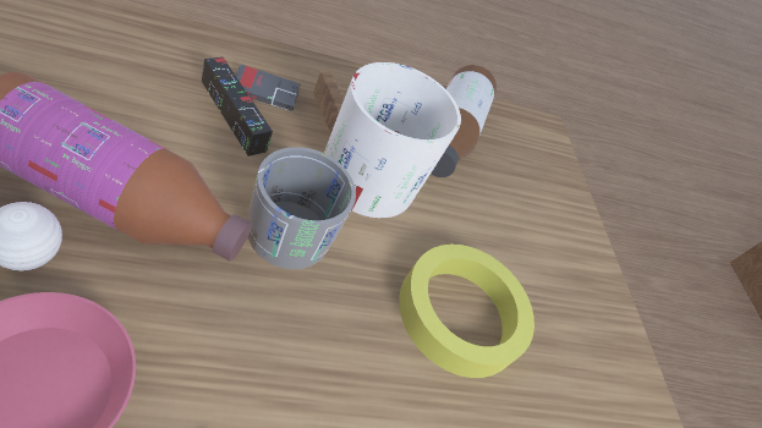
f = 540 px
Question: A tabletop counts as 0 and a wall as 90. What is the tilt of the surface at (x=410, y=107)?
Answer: approx. 90 deg

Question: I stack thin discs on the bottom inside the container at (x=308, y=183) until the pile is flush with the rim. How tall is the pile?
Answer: approx. 0.06 m

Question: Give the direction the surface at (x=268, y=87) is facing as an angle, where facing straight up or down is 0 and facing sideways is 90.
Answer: approx. 0 deg

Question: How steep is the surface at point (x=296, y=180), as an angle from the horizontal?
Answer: approx. 88 deg

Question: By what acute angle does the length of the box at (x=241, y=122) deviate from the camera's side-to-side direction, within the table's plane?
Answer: approx. 55 deg

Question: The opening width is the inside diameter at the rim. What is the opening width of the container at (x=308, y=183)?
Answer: approx. 0.07 m

